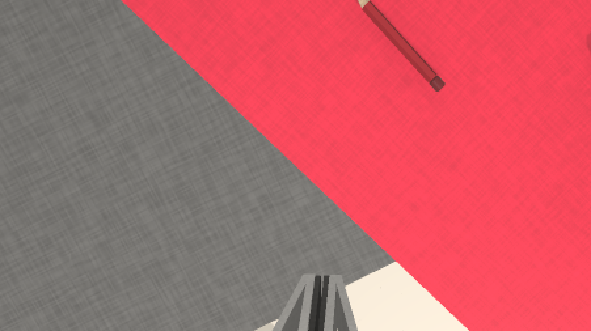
measured fingertip distance to the point at x=5, y=62 (inches)	15.3
the pencil at x=400, y=43 approach depth from the gripper tips (inches)	11.7
tool tip to the point at x=273, y=264 along axis (inches)	8.4
the pencil at x=400, y=43 left-right offset from the jaws (inches; use signs: + is left)	-1.6
the point at x=273, y=264 left/right of gripper	left
